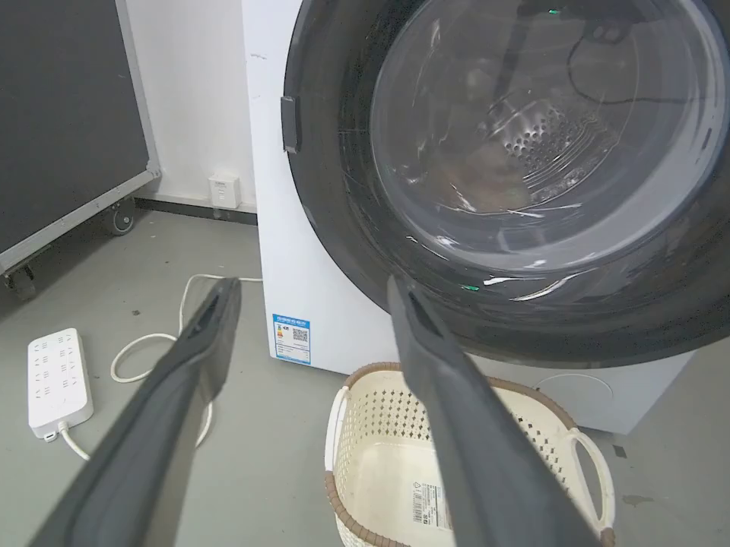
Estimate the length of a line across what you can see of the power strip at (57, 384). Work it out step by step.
Real size ≈ 10.5 cm
Edges: (28, 390), (87, 380)
Size in pixels = sqrt((87 - 28)^2 + (390 - 380)^2) = 60 px
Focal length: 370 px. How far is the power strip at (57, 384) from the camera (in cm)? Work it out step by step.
Depth = focal length * real size / size in pixels = 370 * 10.5 / 60 = 64.8 cm
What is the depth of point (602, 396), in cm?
54.0
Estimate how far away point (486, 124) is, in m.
0.426
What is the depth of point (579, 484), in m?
0.407
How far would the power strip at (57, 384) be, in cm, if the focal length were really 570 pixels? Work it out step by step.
Depth = focal length * real size / size in pixels = 570 * 10.5 / 60 = 99.8 cm
